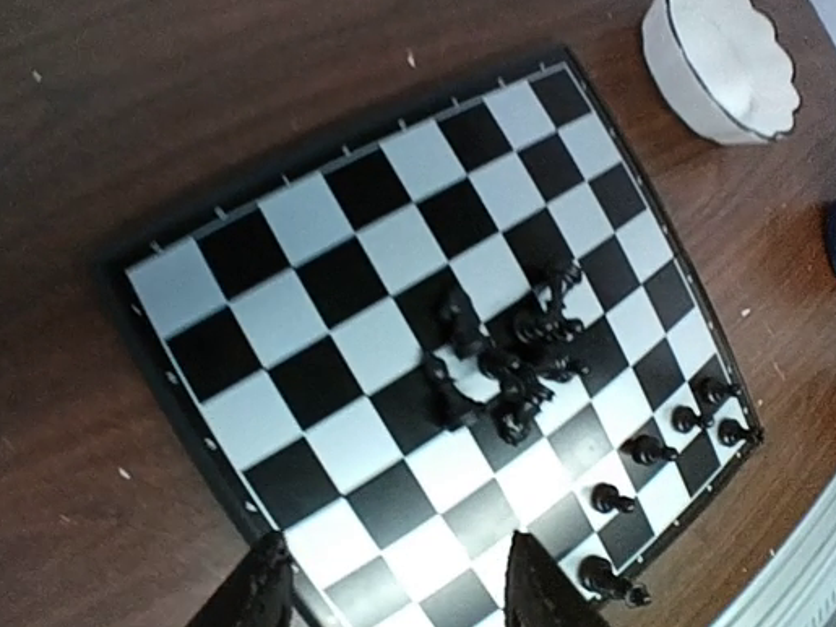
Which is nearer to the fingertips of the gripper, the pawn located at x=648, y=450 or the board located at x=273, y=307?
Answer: board
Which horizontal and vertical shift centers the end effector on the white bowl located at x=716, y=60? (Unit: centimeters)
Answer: right 24.0; up 9.3
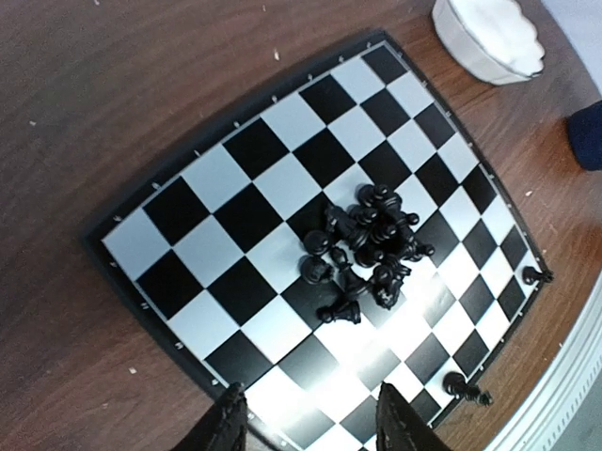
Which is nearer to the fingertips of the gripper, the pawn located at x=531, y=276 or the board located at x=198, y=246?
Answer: board
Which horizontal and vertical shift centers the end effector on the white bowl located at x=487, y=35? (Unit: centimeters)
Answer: right 19.7; up 18.1
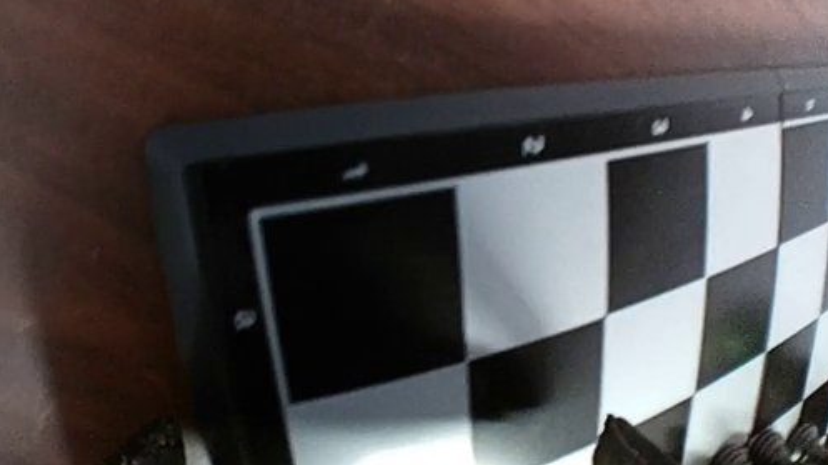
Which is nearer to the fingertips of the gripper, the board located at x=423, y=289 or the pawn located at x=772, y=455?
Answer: board
